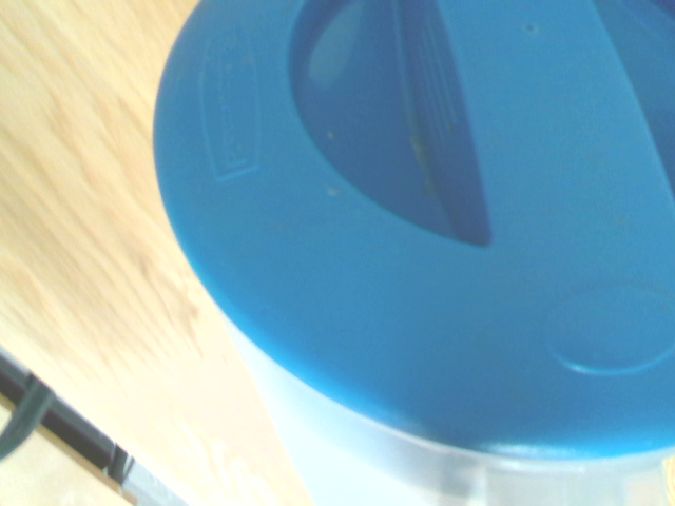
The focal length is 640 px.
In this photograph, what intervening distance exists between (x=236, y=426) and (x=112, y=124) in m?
0.213

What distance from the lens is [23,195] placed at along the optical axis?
1.160 ft

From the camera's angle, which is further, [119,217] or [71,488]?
[71,488]

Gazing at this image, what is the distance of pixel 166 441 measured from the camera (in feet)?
1.416

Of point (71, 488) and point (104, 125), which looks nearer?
point (104, 125)

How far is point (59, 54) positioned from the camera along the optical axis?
1.073ft

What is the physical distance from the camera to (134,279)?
38.0 centimetres

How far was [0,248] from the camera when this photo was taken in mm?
364

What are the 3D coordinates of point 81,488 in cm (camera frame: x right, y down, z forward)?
(-25.0, 23.5, 62.9)

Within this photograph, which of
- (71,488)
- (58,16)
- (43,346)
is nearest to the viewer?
(58,16)

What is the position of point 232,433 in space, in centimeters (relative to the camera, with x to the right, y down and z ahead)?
(-7.2, 12.6, 43.4)

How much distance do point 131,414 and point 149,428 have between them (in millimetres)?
16

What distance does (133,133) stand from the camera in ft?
1.133

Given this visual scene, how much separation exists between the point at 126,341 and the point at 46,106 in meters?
0.146

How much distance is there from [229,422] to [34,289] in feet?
0.490

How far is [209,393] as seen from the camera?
1.374ft

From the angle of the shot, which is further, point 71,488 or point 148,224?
point 71,488

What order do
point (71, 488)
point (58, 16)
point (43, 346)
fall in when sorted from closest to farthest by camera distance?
point (58, 16)
point (43, 346)
point (71, 488)

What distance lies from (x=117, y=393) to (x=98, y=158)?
0.156 m

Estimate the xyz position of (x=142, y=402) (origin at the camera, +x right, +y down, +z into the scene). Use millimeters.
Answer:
(-127, 100, 417)

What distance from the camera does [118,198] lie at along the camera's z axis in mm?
359

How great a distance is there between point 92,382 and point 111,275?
7.8 centimetres

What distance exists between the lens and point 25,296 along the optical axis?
0.378 m
